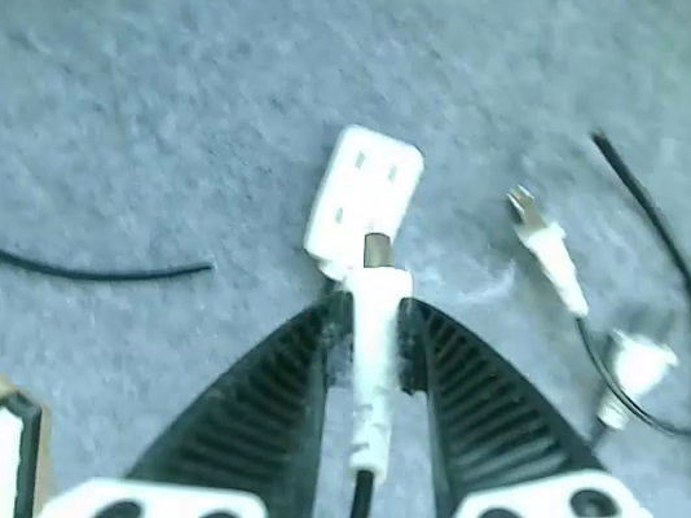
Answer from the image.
[INFO] the white two-prong plug near (372, 343) depth estimate: 12.5 cm
[INFO] camera depth of the white outlet socket near (366, 194): 21.0 cm
[INFO] true width of the white outlet socket near (366, 194): 3.2 cm
[INFO] the white outlet socket near (366, 194) len: 5.0 cm
